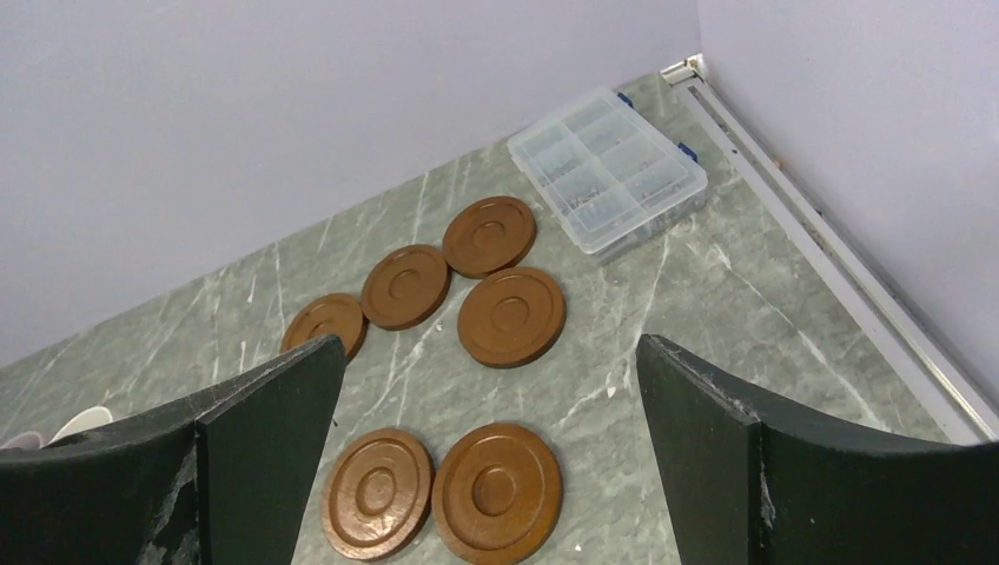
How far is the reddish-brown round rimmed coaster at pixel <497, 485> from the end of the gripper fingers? 0.304m
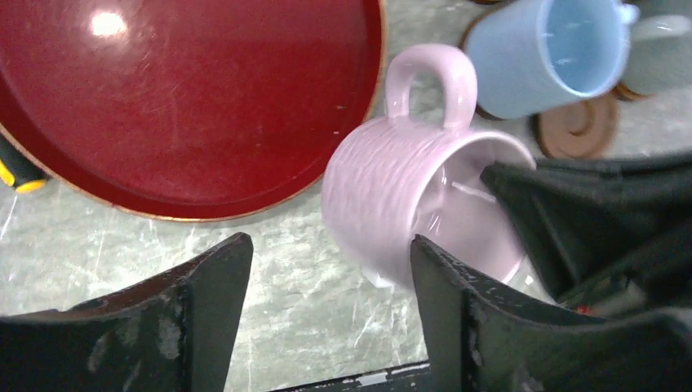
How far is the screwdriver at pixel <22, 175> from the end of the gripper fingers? 0.243m
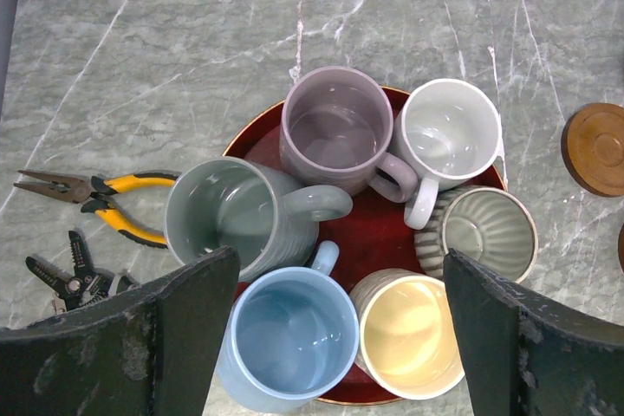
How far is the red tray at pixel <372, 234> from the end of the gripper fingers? 0.228m
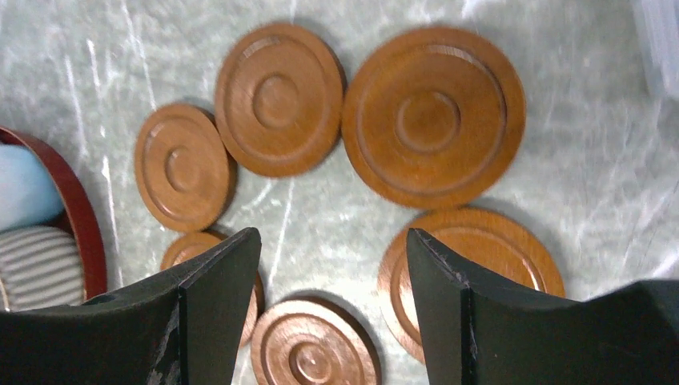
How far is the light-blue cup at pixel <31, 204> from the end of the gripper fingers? 0.353m
